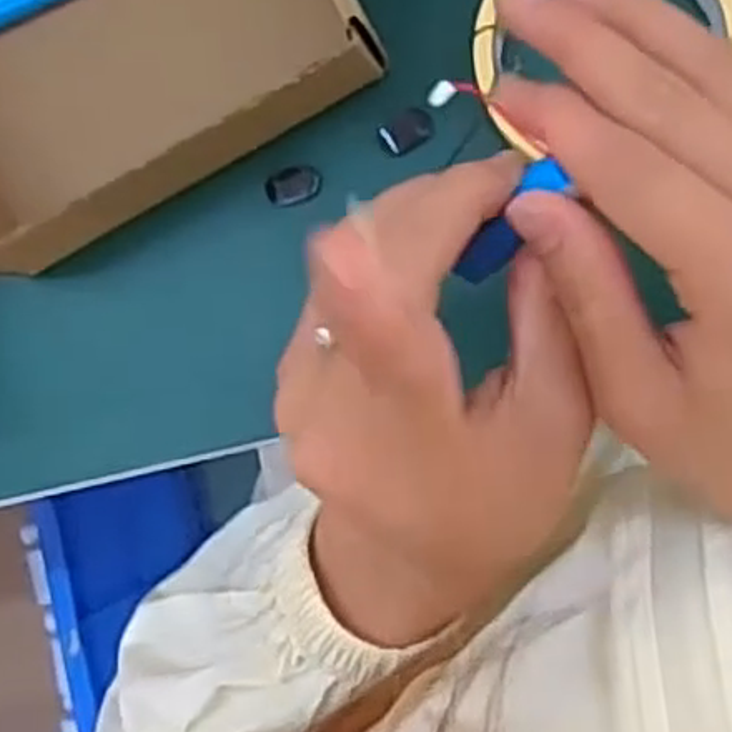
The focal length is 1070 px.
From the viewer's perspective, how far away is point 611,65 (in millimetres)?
231

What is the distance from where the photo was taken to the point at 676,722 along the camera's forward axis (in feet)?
0.712

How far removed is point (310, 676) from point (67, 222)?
0.169m

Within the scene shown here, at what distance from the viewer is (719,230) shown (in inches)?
8.22

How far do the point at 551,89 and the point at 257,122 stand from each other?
0.469 feet

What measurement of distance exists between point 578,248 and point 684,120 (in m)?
0.036

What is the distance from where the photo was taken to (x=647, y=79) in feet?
0.753

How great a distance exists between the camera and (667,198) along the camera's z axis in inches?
8.46

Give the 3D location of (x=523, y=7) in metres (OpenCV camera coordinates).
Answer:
(0.036, -0.082, 0.237)

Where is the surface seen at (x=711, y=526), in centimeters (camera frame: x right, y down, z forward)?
(8.1, 3.8, 25.0)

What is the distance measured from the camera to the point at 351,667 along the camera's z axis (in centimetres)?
29.4

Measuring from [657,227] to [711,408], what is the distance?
1.60 inches

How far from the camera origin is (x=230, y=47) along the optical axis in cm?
42.8

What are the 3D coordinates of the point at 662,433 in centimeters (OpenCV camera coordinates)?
(6.6, 1.5, 23.6)

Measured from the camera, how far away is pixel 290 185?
400mm

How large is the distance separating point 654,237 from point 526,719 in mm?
103

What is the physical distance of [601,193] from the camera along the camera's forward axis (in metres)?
0.227
